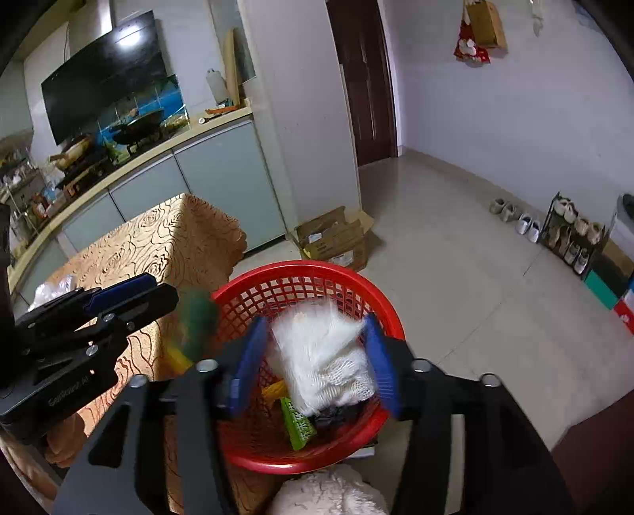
How much more remote from the camera is pixel 486,126 than pixel 487,338?
=> 41.4 cm
What's the depth to pixel 236,353?
=> 8.7 cm
What distance separates pixel 478,243 from the camera?
=> 110.4 cm
From this vantage point, how far off is pixel 483,268?
=> 98.2 cm
Out of pixel 224,251 and pixel 430,159, which one is the farther away?
=> Pixel 430,159
How long would a straight line from pixel 224,251 to pixel 483,268 be?
=> 112.4 cm
How long would a straight line from pixel 487,338 to pixel 478,243 be?
=> 57.9 cm
